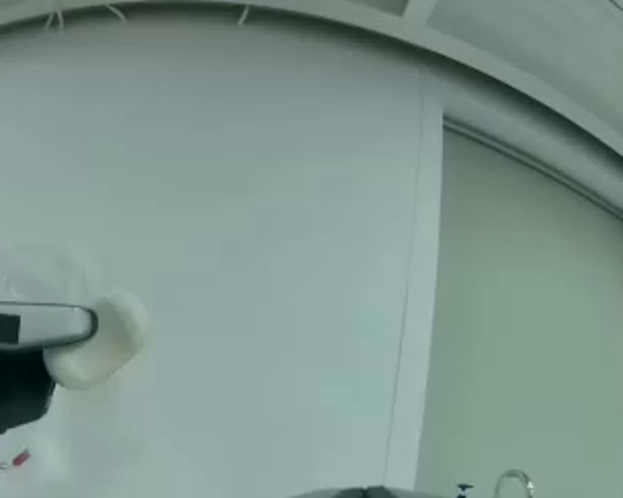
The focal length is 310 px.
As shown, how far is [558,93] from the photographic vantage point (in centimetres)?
126.1

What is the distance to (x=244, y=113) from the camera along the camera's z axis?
3.694 feet

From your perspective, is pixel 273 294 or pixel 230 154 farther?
pixel 230 154

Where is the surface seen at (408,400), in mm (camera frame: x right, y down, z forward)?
(270, 418, 760)

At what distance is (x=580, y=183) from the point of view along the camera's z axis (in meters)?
1.543

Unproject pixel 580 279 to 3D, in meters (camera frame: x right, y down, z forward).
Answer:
(1.394, 0.081, 1.268)

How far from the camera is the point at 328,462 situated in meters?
0.670

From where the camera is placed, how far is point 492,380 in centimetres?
97.7

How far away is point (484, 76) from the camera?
4.903 feet

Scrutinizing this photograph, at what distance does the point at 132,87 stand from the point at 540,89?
178.6cm

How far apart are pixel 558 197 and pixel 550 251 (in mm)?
418

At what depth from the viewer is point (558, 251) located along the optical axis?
131.1 centimetres

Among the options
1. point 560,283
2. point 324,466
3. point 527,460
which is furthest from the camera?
point 560,283

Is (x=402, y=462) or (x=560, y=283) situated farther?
(x=560, y=283)

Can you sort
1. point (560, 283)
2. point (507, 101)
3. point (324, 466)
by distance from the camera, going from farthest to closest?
point (507, 101), point (560, 283), point (324, 466)

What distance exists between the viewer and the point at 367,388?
0.767 m

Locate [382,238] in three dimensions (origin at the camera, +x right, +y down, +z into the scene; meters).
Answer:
(0.220, -0.037, 0.971)

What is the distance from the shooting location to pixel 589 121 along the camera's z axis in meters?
1.297

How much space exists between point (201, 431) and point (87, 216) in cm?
73.2

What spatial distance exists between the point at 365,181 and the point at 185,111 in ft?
2.249

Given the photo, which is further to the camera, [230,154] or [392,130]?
[392,130]

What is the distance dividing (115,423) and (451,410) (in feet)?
3.473

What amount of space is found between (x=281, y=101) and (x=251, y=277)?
2.301 feet
